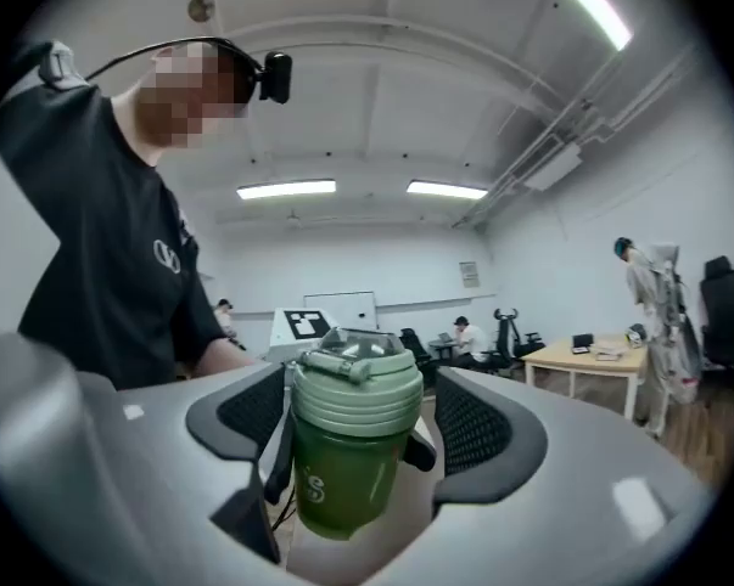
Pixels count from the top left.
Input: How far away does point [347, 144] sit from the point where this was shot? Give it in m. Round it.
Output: 2.0 metres
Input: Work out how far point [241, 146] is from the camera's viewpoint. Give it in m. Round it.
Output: 1.7 metres
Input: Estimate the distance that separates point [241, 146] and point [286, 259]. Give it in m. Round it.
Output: 2.0 metres
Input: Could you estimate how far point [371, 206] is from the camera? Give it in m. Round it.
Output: 3.3 metres
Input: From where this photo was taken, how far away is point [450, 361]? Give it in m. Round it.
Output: 2.9 metres
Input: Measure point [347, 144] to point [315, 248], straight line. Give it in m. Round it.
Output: 1.9 metres
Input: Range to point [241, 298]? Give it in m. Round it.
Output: 3.1 metres
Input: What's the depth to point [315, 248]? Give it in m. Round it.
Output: 3.4 metres
